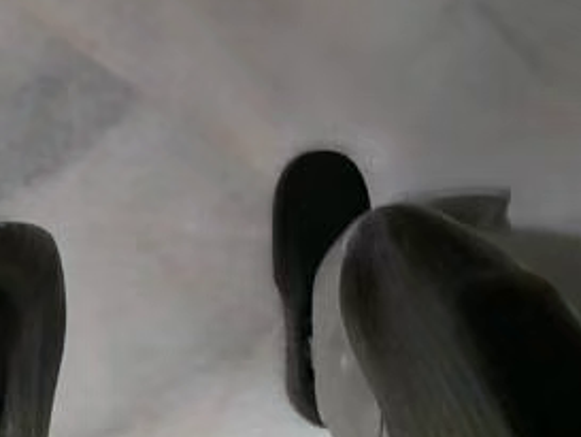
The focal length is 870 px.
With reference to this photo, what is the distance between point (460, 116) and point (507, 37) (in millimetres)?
66

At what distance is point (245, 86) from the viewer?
0.635 metres

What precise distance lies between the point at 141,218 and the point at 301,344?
0.489 feet

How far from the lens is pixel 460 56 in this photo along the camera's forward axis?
653 mm

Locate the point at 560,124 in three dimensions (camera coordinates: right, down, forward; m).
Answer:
(0.192, -0.068, 0.664)

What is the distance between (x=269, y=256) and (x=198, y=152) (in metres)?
0.093

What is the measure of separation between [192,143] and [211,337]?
14.4cm

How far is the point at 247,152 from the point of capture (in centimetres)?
63.8

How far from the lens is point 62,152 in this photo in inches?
24.42

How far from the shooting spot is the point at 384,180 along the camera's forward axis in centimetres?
65.2

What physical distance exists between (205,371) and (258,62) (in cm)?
23.1

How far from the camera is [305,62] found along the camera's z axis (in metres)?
0.640

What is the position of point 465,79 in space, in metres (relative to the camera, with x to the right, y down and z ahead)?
(0.124, -0.100, 0.654)

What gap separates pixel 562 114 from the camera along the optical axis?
664 millimetres

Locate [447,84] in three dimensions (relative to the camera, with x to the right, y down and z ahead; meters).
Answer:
(0.112, -0.097, 0.653)

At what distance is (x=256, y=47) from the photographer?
634 mm

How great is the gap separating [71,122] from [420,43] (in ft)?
0.857

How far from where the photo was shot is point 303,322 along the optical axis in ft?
2.116
